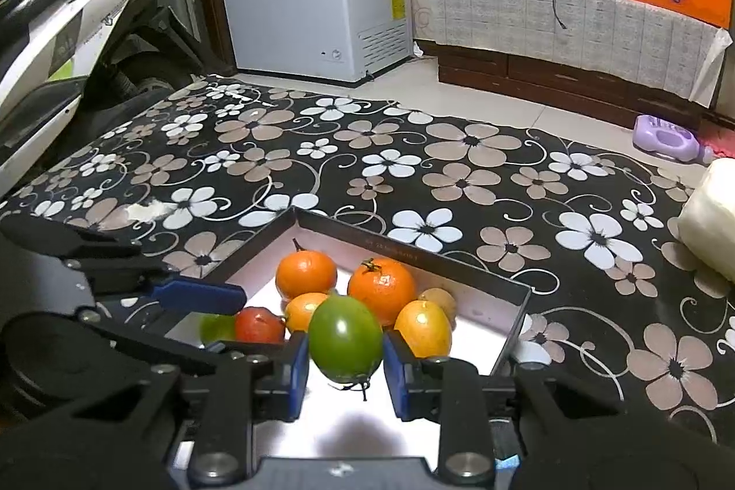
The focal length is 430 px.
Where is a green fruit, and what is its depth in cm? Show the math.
Location: (344, 341)
Endpoints: (345, 296), (345, 384)
Apparent span = 384 − 296 = 88 px
Physical span ≈ 3.1 cm
Distance from the camera = focal length × physical span ÷ apparent span = 430 × 3.1 ÷ 88 = 15.1 cm
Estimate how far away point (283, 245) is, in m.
0.308
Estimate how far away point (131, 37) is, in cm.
115.1
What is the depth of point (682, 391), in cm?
19.0
